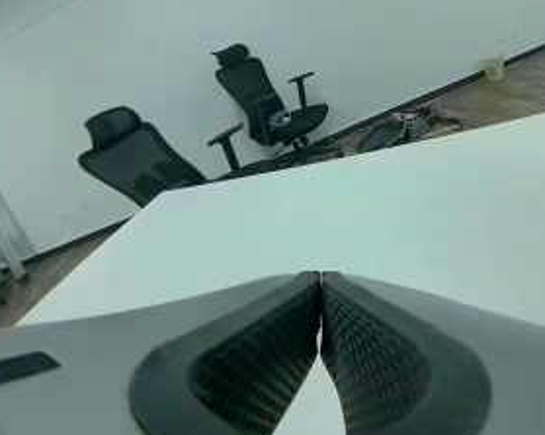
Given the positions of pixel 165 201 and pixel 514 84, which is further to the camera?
pixel 514 84

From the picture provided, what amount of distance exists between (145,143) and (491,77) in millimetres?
3132

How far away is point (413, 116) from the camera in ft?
6.607

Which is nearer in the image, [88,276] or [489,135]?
[489,135]

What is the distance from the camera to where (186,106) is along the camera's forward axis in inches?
93.51

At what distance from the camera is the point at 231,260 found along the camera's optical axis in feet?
1.378

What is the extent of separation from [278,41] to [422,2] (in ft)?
4.766

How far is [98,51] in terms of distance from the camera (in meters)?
2.087

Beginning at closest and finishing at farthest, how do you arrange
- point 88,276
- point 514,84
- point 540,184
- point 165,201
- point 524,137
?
1. point 540,184
2. point 524,137
3. point 88,276
4. point 165,201
5. point 514,84

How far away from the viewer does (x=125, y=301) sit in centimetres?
43.3

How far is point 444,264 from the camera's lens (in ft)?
0.861

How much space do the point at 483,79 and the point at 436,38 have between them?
2.365 ft

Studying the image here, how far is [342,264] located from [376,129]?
2092 mm

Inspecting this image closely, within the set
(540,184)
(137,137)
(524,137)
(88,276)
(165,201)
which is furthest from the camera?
(137,137)

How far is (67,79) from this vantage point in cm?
217.2

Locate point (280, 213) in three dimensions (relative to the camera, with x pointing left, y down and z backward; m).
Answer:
(-0.012, -0.005, -0.461)

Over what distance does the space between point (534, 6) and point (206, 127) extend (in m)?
3.863

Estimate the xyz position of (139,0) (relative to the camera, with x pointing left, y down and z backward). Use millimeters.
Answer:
(1169, -1655, -1911)

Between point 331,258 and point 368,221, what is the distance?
6.9 cm

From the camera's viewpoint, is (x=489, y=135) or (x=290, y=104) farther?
(x=290, y=104)

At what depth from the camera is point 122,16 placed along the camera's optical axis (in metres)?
1.961

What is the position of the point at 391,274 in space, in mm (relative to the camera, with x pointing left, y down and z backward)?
(-115, 60, -286)

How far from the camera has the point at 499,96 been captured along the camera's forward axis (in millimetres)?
1904
